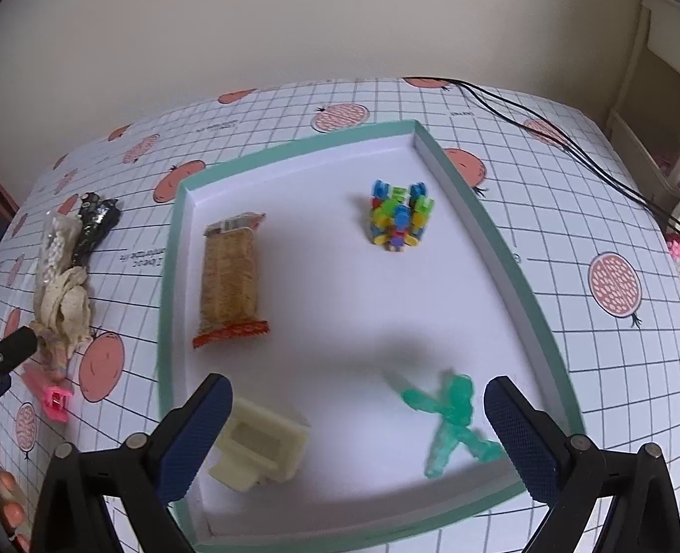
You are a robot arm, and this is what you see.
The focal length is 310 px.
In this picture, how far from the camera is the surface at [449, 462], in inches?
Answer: Around 5.4 in.
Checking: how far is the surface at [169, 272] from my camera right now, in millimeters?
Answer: I'd say 202 mm.
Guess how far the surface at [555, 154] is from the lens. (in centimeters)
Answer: 25.9 cm from the camera.
